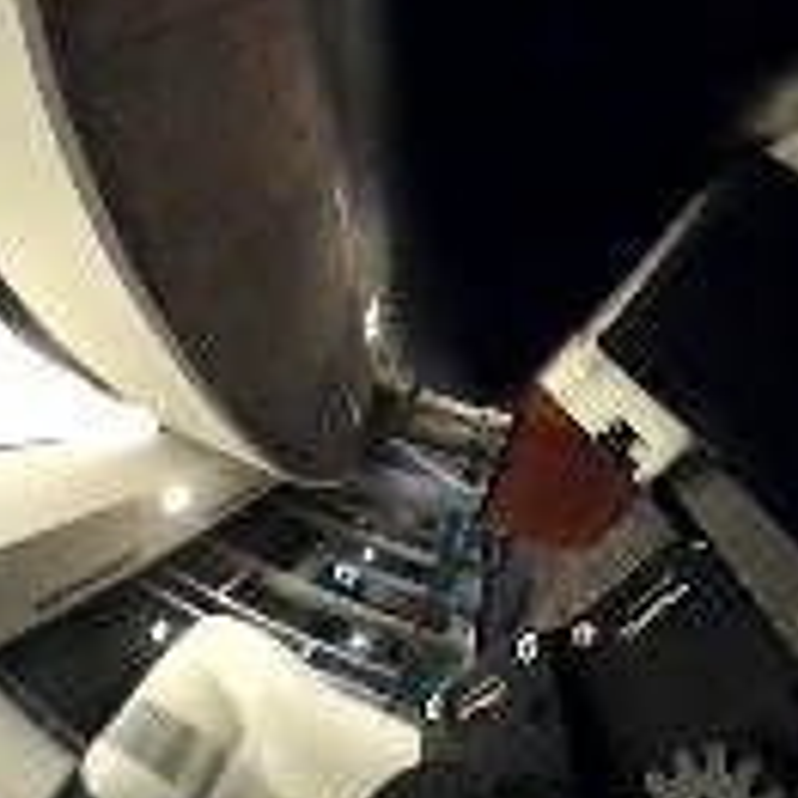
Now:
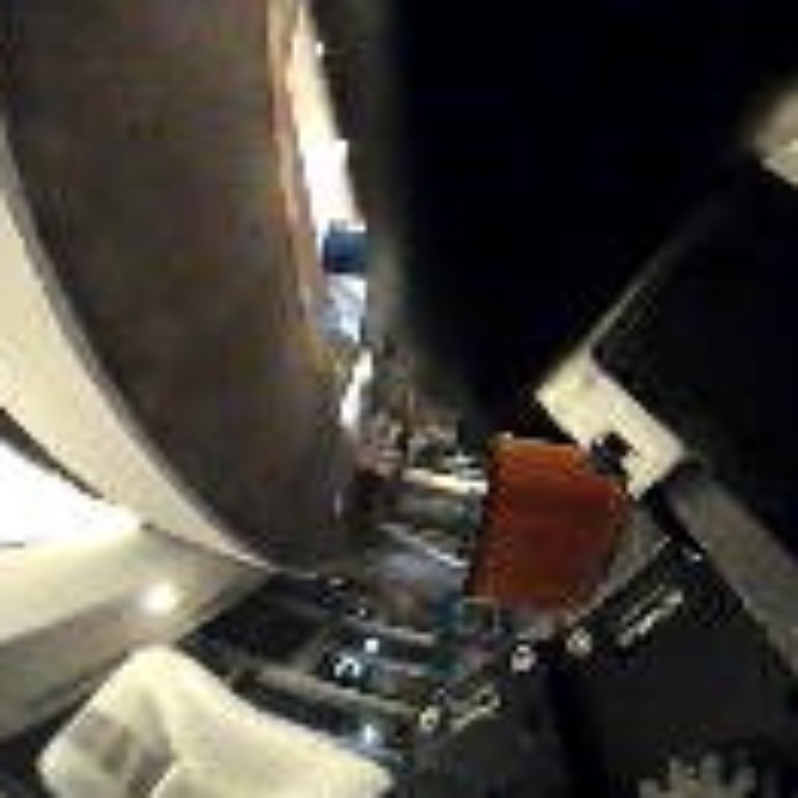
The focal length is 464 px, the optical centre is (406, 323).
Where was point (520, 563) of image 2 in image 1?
[526, 507]
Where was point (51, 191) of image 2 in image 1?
[85, 78]
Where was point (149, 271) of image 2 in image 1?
[185, 168]
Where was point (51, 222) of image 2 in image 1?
[88, 120]
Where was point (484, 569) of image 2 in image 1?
[491, 506]
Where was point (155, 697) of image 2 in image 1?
[227, 686]
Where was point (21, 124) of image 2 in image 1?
[61, 19]
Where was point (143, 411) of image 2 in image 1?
[171, 315]
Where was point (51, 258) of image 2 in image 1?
[86, 156]
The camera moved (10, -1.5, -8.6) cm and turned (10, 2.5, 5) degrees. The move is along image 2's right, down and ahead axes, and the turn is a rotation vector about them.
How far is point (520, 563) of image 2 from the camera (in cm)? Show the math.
Same point in image 1: (526, 507)
Lens distortion: too large to triangulate
Depth by eye ≈ 266.7 cm
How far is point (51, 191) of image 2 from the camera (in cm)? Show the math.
Same point in image 1: (85, 78)
Lens distortion: too large to triangulate
Depth by eye ≈ 125.8 cm
